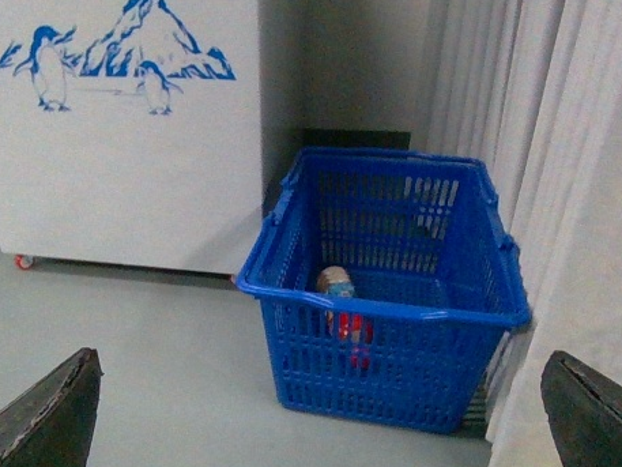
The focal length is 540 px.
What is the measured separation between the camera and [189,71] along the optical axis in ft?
2.478

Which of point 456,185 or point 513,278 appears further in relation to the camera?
point 456,185

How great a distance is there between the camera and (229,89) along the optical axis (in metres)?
0.763

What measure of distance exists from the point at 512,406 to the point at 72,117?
719 mm

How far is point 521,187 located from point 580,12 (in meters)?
0.206

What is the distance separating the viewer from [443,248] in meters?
0.993

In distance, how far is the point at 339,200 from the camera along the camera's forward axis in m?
0.984

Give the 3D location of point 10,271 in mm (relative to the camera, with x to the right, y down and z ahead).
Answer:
(-579, 73, 1000)

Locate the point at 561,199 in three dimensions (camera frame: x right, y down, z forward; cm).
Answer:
(24.3, -3.3, 54.4)

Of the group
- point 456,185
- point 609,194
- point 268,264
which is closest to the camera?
point 609,194

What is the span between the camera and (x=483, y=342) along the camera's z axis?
2.010ft

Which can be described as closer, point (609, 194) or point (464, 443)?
point (609, 194)

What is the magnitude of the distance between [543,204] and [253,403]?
0.471m

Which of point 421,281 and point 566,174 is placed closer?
point 566,174

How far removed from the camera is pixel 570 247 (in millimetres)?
530

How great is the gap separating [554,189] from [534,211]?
0.041 metres

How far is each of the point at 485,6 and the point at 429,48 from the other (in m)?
0.251

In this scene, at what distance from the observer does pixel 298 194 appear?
862mm

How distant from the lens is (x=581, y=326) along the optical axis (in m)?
0.548

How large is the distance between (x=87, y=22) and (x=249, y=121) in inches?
10.23

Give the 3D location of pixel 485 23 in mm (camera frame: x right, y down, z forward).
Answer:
(283, -343, 913)

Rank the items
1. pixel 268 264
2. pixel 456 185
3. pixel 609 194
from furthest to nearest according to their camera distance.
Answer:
pixel 456 185 > pixel 268 264 > pixel 609 194

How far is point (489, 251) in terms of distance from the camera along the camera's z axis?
28.55 inches
